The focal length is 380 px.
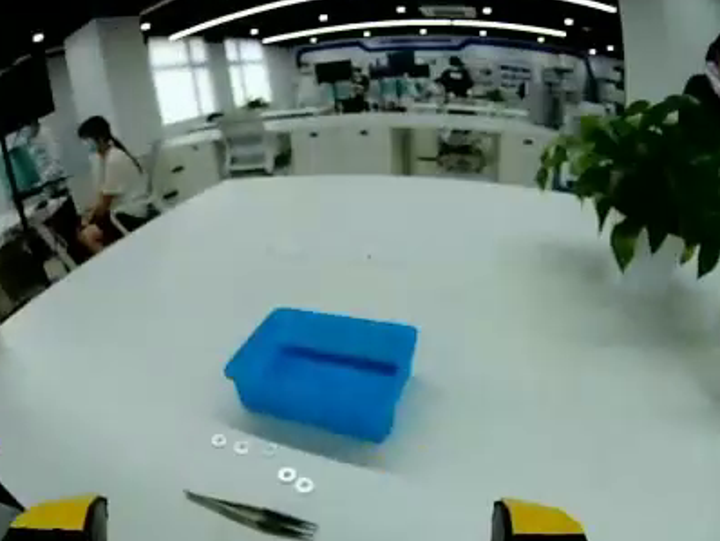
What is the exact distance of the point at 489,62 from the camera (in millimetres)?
4905

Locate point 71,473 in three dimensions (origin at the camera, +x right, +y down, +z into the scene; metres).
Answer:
(-0.300, 0.210, 0.276)

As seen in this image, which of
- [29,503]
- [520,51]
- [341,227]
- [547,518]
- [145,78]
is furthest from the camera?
[520,51]

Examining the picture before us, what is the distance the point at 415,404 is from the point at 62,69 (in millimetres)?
4841

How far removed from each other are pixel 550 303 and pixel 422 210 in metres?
0.546

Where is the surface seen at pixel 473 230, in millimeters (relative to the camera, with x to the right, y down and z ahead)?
(280, -101, 916)

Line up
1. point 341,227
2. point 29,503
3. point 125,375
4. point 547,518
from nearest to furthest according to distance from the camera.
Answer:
point 547,518 < point 29,503 < point 125,375 < point 341,227

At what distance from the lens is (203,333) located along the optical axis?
53.0 cm

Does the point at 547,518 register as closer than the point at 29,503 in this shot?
Yes

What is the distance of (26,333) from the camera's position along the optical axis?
0.533 meters

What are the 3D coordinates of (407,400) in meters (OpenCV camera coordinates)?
(0.055, 0.141, 0.402)

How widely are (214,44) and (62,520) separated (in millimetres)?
6263

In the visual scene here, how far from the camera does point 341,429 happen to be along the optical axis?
0.339 meters

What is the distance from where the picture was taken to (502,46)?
4737 millimetres

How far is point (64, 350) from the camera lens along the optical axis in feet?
1.596

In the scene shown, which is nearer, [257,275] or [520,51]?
[257,275]

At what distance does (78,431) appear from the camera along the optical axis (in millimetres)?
333

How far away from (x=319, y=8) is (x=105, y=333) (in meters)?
5.231

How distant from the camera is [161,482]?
0.946 ft

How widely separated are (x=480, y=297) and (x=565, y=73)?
4.996m

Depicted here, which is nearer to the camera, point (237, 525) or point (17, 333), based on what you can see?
point (237, 525)

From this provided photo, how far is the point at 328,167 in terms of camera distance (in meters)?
2.941

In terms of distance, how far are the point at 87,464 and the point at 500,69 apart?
6.090 metres
